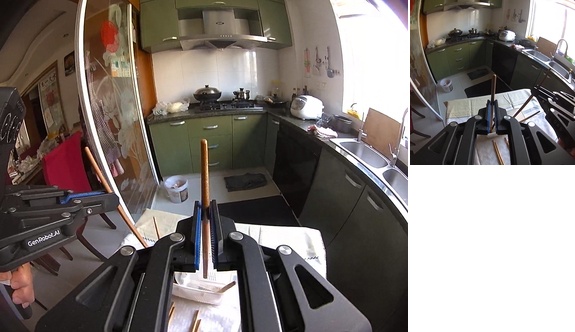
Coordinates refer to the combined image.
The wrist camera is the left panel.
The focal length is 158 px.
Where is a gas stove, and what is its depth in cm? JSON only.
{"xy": [227, 105], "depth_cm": 168.7}
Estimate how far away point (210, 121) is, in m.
1.58
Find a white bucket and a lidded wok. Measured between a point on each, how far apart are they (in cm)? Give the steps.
White bucket: at (176, 189), depth: about 150.9 cm
Lidded wok: at (207, 93), depth: about 158.8 cm
Difference across the image: about 106.7 cm
Depth difference = 158.8 - 150.9 = 7.9 cm
Distance = sqrt(difference across the image^2 + depth difference^2) = sqrt(106.7^2 + 7.9^2) = 107.0 cm
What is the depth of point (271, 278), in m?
0.06
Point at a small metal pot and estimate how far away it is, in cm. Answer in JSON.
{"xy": [241, 94], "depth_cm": 167.4}
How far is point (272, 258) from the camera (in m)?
0.07
